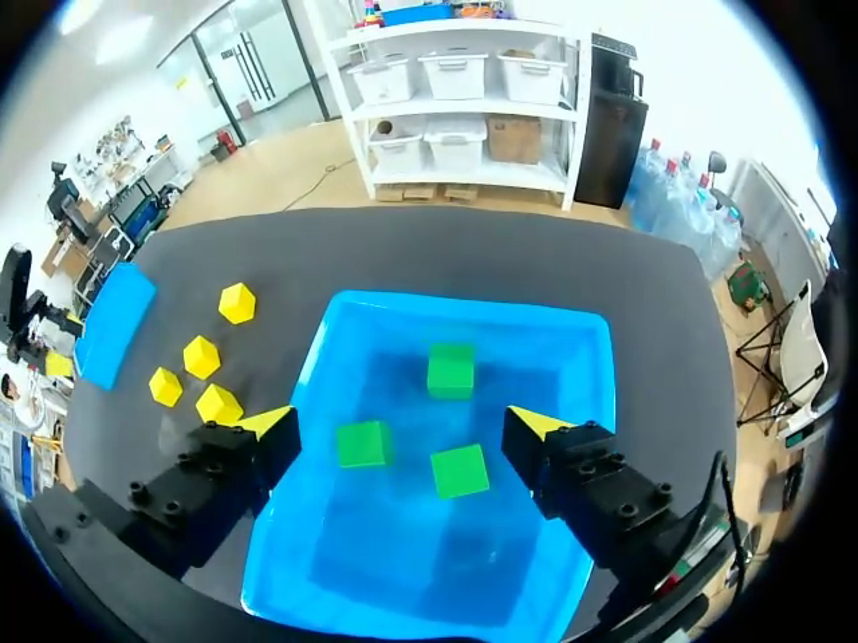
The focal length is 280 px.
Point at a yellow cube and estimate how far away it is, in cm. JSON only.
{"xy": [236, 307], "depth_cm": 25.9}
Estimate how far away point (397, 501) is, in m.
0.16
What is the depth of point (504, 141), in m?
1.19
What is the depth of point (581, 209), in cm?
125.9
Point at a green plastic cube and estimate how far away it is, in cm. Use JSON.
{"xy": [451, 361], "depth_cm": 18.1}
